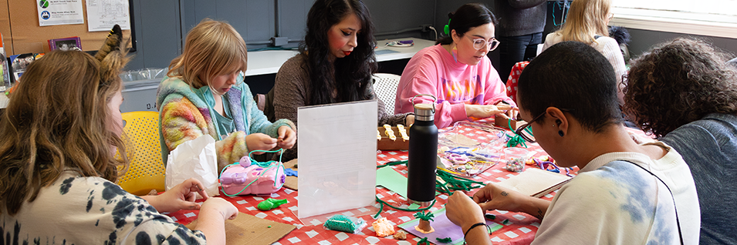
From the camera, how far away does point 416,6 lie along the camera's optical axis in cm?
502

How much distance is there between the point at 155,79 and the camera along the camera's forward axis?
300 centimetres

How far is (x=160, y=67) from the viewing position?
3351mm

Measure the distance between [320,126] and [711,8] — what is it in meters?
4.12

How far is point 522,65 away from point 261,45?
216cm

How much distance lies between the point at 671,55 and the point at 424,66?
50.8 inches

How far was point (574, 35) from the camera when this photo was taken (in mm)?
3363

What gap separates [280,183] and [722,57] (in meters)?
1.23

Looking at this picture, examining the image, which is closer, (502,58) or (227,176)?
(227,176)

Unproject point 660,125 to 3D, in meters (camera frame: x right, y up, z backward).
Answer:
(0.78, -0.01, -1.35)

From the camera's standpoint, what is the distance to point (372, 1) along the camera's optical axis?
15.3 feet

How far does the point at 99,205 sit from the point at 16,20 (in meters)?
2.55

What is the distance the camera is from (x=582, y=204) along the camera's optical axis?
2.77 ft

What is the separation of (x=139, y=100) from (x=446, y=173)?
211cm

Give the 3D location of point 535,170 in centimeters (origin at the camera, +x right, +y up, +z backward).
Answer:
(52, -15, -159)

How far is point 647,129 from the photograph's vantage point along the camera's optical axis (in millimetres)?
1386

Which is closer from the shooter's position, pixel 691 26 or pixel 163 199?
pixel 163 199

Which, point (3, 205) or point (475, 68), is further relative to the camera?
point (475, 68)

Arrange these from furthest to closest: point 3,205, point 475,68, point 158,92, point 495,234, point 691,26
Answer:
point 691,26 → point 475,68 → point 158,92 → point 495,234 → point 3,205

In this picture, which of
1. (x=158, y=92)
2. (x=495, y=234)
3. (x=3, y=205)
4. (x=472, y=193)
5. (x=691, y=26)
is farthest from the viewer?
(x=691, y=26)

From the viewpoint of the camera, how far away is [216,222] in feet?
3.53

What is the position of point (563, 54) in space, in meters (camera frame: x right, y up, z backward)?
(0.37, 0.13, -0.96)

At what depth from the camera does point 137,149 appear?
1842 millimetres
